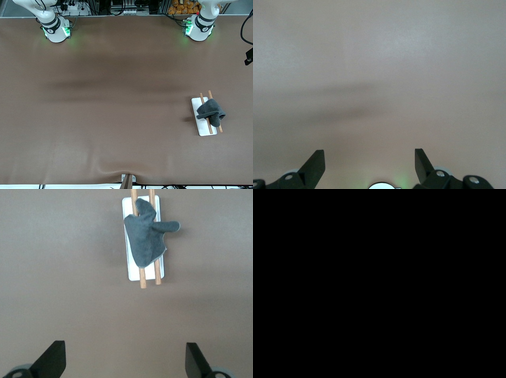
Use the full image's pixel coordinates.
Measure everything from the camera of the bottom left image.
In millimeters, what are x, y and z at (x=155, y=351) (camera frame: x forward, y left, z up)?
(663, -95, -220)

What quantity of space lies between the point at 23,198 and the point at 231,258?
2.098 feet

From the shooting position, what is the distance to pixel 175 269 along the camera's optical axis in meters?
0.61

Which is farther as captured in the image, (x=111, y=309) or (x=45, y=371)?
(x=111, y=309)

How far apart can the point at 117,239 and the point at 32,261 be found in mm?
267

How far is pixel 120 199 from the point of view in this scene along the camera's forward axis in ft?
1.92

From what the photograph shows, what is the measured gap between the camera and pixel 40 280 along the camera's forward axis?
0.64 metres

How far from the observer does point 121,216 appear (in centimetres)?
59.3

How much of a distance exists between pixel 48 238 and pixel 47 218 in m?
0.06

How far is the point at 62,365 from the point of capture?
156 mm

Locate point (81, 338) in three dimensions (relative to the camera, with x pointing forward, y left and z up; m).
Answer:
(0.669, 0.143, -0.176)

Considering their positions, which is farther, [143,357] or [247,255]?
[143,357]

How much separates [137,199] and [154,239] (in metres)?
0.10

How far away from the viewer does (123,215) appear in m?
0.58

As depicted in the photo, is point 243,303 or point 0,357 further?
point 0,357

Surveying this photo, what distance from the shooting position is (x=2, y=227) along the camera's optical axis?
61.8 cm

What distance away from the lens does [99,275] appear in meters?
0.63
